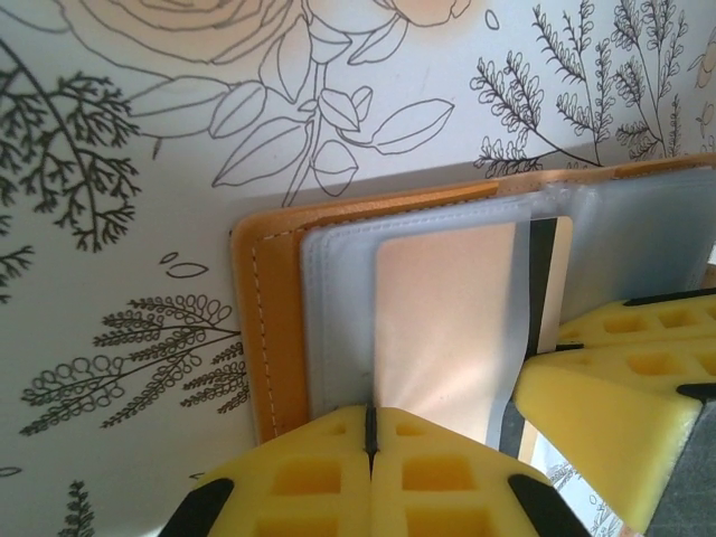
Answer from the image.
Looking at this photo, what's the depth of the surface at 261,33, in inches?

Its depth is about 2.5 inches.

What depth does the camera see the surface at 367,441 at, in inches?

It's 2.9 inches away.

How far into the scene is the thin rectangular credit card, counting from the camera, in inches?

3.7 inches, roughly.

